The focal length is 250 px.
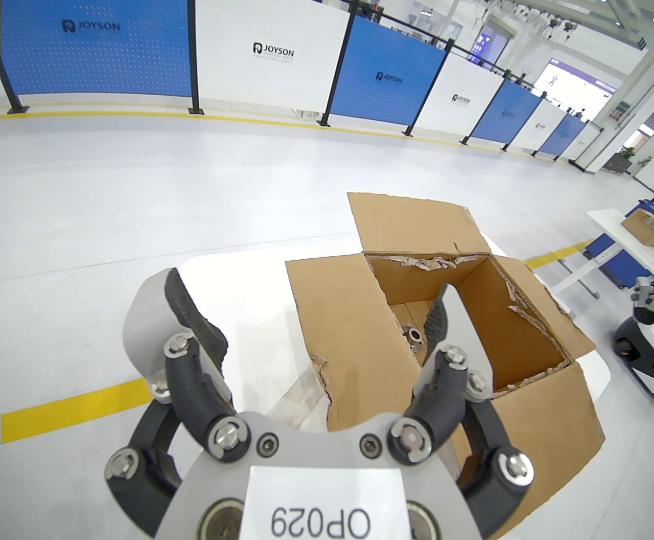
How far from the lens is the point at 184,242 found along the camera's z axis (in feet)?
4.34

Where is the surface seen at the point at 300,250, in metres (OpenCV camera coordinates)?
(-0.040, -0.058, 0.568)

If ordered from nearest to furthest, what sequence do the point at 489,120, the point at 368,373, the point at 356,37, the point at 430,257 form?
the point at 368,373
the point at 430,257
the point at 356,37
the point at 489,120

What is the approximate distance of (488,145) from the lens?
13.660 feet

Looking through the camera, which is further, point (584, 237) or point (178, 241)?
point (584, 237)

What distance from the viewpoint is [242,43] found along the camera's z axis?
205.9cm

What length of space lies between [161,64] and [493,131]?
15.624 ft

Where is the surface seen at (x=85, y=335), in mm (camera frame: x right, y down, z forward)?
(-925, 236, 919)

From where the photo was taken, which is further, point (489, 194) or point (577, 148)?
point (577, 148)

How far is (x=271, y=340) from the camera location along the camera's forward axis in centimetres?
41.4

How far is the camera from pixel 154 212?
1.40 meters

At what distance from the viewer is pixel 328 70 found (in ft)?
8.19

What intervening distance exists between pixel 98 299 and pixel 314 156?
2.03m

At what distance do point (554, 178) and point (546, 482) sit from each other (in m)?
6.01

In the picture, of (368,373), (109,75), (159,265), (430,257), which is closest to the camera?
(368,373)

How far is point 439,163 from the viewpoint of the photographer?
305.6cm

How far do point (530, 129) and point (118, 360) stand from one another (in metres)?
6.42

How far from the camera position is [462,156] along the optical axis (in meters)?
3.46

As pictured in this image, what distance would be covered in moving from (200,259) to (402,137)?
369.5 cm

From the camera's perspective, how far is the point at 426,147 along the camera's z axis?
3.31 m

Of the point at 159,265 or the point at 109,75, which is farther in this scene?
the point at 109,75

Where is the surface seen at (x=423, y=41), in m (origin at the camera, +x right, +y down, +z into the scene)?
(1.193, -2.630, 2.557)

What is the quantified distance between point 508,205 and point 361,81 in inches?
87.49
